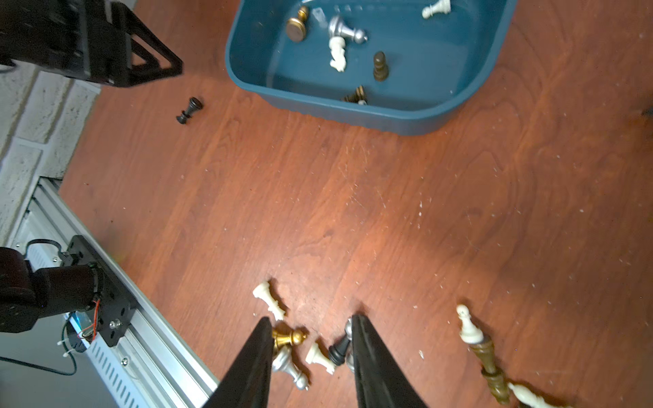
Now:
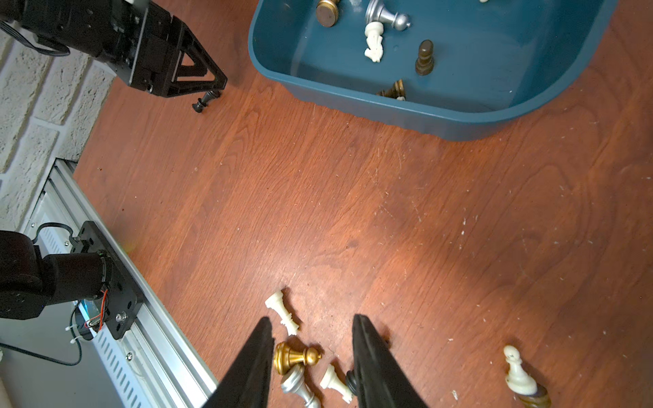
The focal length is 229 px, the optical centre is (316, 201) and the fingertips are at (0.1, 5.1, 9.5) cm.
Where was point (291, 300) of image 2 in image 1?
[277, 289]
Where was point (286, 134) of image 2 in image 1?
[265, 139]
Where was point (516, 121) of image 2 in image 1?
[457, 117]
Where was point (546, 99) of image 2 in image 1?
[470, 92]
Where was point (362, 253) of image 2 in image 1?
[338, 240]
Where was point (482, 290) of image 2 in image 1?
[438, 261]
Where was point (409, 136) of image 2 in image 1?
[372, 134]
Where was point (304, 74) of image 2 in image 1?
[278, 85]
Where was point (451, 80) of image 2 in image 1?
[404, 84]
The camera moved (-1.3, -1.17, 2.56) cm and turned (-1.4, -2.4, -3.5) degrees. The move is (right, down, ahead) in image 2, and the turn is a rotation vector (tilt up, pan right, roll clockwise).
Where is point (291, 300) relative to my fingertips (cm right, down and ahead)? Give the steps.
Match in image 1: (277, 289)
Lens distortion: small
Without the rotation = (277, 289) rotated by (1.4, 2.4, 3.5) degrees = (282, 280)
Parallax in y = 280 − 300 = -20 px
Pixels from centre = 280 − 201 = 79 px
Depth = (focal length × move down − pixels from centre × move ahead) / parallax = (229 × (-1.17) − 79 × 2.56) / (-20) = (-267.93 − 202.24) / (-20) = -470.17 / (-20) = 23.5 cm
Right of the camera ≈ -2.6 cm
Down from the camera ≈ 9.5 cm
Offset = (right, down, depth) − fingertips = (-2.6, 9.5, 23.5) − (0.1, 5.1, 9.5) = (-2.7, 4.4, 14.0) cm
Between the fingers? no
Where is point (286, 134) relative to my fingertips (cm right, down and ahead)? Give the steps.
Match in image 1: (265, 139)
Lens distortion: small
Without the rotation = (265, 139) rotated by (1.4, 2.4, 3.5) degrees = (279, 131)
Parallax in x = 279 − 286 = -7 px, too small to triangulate
Depth ≈ 26.8 cm
Right of the camera ≈ -3.5 cm
Down from the camera ≈ -7.3 cm
Offset = (right, down, depth) − fingertips = (-3.5, -7.3, 26.8) − (0.1, 5.1, 9.5) = (-3.6, -12.4, 17.3) cm
Between the fingers? no
